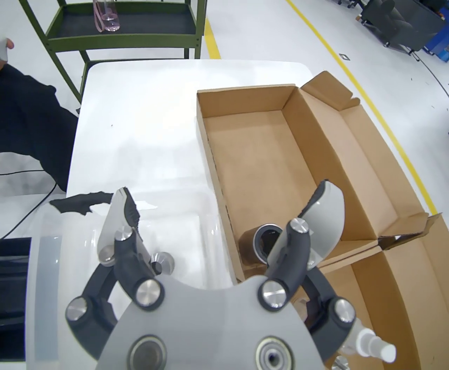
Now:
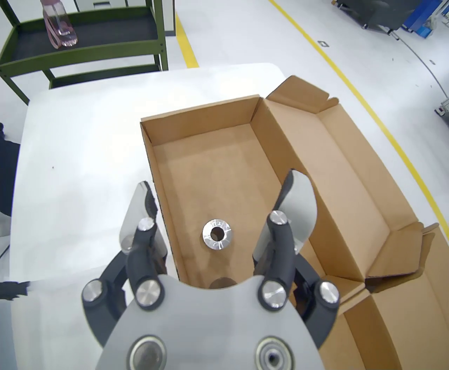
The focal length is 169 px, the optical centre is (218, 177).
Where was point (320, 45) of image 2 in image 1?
[341, 58]
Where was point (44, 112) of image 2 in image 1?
[103, 80]
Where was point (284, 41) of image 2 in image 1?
[306, 50]
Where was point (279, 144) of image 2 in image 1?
[309, 127]
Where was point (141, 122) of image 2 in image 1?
[198, 93]
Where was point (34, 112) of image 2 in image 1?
[93, 79]
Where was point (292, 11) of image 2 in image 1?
[317, 23]
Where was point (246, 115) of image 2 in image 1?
[280, 102]
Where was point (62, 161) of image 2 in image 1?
[120, 122]
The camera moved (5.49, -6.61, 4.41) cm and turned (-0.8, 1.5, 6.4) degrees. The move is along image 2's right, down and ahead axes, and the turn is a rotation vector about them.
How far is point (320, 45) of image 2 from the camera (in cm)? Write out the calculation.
In image 1: (341, 58)
Lens distortion: too large to triangulate
Depth by eye ≈ 171.6 cm
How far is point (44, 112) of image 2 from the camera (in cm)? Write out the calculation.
In image 1: (103, 80)
Lens distortion: too large to triangulate
Depth by eye ≈ 32.5 cm
